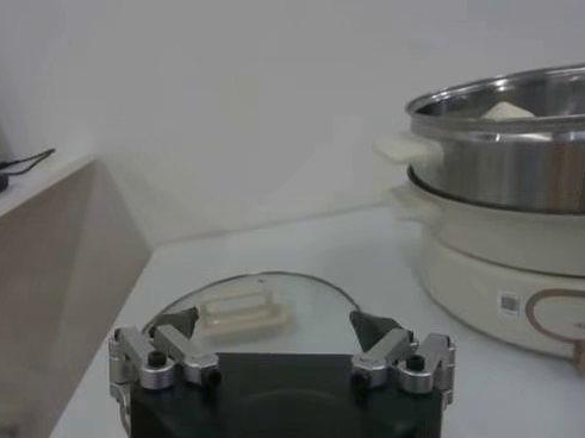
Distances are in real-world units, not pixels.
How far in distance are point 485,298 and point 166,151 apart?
55.8 cm

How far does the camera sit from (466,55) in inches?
26.38

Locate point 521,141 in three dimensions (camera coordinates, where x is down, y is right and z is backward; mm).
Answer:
(-58, 168, -303)

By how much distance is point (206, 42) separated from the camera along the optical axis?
2.103ft

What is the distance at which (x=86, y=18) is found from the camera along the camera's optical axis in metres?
0.617

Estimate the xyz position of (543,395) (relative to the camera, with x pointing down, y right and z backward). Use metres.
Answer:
(0.148, 0.209, -0.343)

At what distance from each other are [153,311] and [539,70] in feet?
1.928

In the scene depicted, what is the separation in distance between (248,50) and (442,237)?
44.6cm

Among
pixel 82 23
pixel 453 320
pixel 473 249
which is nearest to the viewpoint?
pixel 473 249

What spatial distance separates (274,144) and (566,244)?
486mm

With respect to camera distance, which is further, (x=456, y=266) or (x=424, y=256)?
(x=424, y=256)

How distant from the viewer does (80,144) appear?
687 mm

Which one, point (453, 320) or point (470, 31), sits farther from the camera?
point (470, 31)

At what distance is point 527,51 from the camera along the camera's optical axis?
2.204 feet

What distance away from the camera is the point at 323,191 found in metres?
0.744

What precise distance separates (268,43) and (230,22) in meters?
0.070

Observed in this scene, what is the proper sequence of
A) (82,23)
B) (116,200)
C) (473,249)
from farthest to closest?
(116,200) > (82,23) > (473,249)

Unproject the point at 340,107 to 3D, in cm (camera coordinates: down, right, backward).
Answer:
(-19.3, 8.1, -69.1)

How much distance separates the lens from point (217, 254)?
0.679 m

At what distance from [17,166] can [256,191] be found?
425mm

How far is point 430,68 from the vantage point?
0.674m

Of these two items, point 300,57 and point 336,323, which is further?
point 300,57

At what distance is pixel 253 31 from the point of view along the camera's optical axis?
2.098ft
